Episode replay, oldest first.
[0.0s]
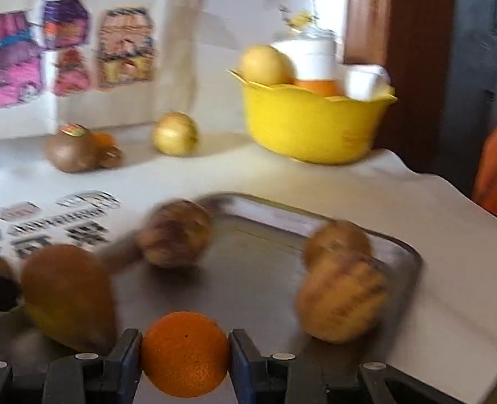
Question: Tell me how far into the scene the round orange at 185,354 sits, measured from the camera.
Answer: It's roughly 12.1 cm from the lens.

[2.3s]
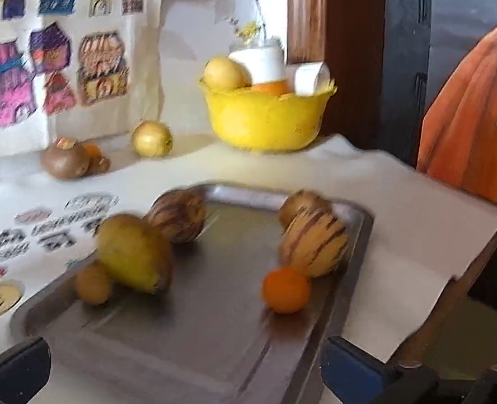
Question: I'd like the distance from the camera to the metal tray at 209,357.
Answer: It's 24.3 cm away.

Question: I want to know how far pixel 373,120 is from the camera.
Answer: Somewhere near 85.2 cm.

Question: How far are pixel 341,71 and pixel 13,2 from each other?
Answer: Best guess: 54.2 cm.

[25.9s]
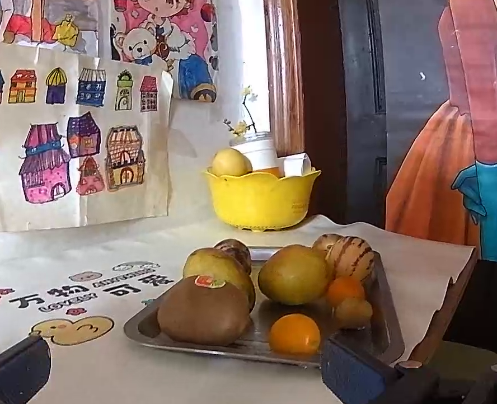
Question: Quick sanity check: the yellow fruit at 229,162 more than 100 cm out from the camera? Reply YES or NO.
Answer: NO.

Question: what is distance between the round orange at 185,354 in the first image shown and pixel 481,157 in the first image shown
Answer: 72.9 cm

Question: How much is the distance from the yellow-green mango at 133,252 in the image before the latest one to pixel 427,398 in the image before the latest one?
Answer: Estimated: 23.7 cm.

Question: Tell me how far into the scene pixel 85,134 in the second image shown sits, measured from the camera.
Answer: 54.8 cm, roughly.

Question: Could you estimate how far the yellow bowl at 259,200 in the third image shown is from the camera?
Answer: The depth is 67.7 cm.

